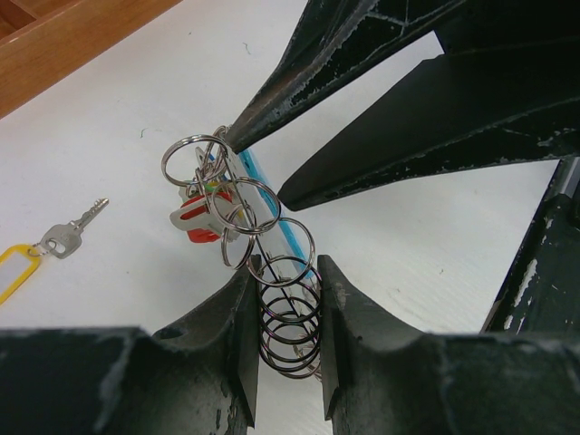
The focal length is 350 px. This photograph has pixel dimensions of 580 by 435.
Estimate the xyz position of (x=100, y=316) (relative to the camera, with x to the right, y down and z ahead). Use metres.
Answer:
(-0.130, 0.066, 0.233)

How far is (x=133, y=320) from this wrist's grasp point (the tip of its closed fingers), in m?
0.144

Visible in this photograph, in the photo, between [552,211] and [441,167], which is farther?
[552,211]

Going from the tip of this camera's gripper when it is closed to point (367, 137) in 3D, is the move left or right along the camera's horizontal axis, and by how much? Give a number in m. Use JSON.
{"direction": "right", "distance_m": 0.024}

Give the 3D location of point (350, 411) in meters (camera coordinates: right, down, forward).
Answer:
(0.010, 0.037, 0.067)

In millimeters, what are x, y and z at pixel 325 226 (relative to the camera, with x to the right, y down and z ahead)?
(24, 7, 277)

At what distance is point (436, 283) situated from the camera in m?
0.268

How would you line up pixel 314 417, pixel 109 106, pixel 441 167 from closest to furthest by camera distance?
pixel 441 167, pixel 314 417, pixel 109 106

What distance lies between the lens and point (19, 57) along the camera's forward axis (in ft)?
0.883

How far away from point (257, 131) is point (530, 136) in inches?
2.59

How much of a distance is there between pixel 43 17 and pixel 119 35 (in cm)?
6.7

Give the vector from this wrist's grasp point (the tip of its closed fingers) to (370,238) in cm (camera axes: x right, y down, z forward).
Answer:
(6.1, -0.2, 12.8)

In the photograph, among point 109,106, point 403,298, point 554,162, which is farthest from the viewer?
point 554,162

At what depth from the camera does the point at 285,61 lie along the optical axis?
103 millimetres

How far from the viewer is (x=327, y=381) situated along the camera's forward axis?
0.101 metres

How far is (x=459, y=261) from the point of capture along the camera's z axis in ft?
0.911

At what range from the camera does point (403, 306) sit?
10.15 inches

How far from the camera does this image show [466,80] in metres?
0.093

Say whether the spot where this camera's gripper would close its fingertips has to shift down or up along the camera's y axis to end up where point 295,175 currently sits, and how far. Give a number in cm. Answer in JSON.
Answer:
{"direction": "up", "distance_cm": 3.3}

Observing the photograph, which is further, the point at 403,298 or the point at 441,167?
the point at 403,298

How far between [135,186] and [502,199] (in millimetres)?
307

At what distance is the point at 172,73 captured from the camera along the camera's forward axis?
324 mm

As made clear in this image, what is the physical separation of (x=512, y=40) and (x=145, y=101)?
0.292 meters

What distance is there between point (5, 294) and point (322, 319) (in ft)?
0.754

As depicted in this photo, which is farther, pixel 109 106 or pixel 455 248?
pixel 109 106

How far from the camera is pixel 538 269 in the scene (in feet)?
0.916
